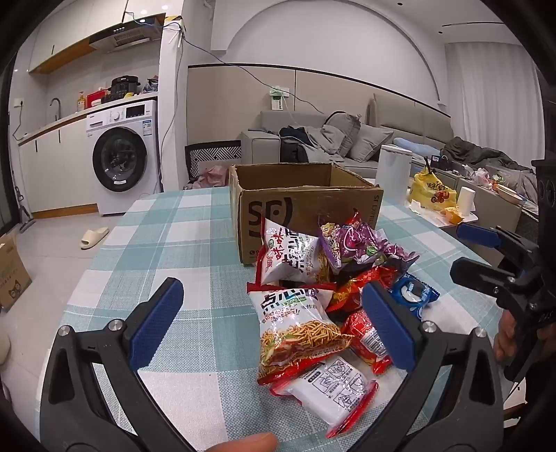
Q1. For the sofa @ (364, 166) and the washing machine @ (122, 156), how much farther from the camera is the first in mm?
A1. 335 mm

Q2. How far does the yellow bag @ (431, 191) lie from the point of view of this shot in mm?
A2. 838 mm

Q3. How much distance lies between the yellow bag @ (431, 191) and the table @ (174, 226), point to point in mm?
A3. 1088 mm

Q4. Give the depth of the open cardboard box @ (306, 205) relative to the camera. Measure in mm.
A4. 291 mm

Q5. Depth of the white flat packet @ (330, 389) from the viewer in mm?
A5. 121 mm

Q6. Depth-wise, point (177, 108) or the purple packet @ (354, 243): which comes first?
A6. the purple packet @ (354, 243)

